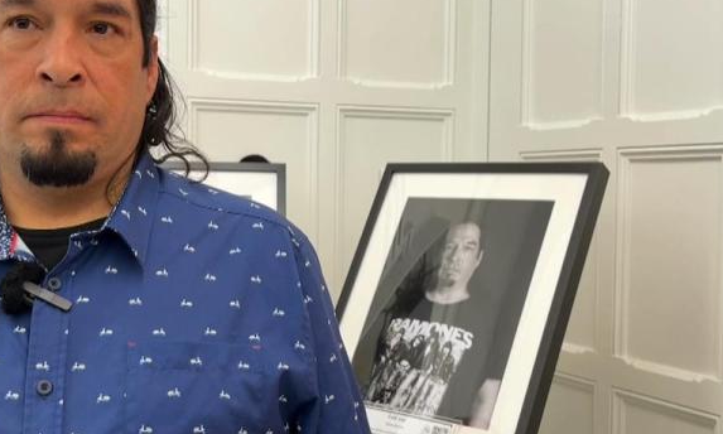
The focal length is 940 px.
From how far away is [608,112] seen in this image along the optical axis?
209 centimetres

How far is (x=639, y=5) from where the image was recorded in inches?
80.0

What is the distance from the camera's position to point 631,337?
2.03 m

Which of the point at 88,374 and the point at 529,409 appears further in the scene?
the point at 529,409

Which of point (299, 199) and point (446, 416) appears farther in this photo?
point (299, 199)

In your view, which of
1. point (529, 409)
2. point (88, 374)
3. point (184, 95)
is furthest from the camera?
point (184, 95)

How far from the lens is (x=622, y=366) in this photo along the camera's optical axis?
6.68 feet

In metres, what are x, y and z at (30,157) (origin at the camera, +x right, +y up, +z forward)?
(-0.35, 0.06, 0.97)

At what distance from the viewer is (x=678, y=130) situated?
1914 mm

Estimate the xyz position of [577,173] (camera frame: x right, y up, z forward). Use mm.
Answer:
(388, 78, 1723)

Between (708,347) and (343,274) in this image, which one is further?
(343,274)

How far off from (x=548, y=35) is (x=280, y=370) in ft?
5.02

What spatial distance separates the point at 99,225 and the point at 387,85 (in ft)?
4.94

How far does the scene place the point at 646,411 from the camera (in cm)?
200

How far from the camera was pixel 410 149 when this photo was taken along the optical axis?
2.47m

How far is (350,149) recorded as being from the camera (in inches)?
94.8

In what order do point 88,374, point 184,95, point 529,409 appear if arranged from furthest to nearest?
point 184,95 > point 529,409 > point 88,374

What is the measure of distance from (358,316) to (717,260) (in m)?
0.70

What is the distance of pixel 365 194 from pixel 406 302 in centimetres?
62

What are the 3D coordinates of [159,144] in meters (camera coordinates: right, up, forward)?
(-0.26, 0.09, 1.20)

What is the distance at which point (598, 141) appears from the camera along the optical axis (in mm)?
2116

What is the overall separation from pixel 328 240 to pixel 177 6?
680mm

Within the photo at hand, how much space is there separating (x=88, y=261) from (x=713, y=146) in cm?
130
